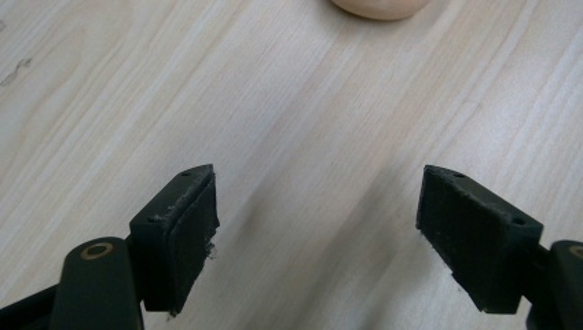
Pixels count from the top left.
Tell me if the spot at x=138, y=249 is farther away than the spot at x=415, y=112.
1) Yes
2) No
2)
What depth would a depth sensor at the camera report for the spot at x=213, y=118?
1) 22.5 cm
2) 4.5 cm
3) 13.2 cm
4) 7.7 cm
3)
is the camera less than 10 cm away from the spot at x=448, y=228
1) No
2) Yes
2)
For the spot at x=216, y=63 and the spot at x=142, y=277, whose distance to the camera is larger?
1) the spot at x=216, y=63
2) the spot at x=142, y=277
1)
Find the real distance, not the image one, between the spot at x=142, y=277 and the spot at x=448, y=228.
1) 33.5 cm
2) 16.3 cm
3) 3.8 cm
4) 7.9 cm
4)
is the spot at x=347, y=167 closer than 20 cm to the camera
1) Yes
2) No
1)
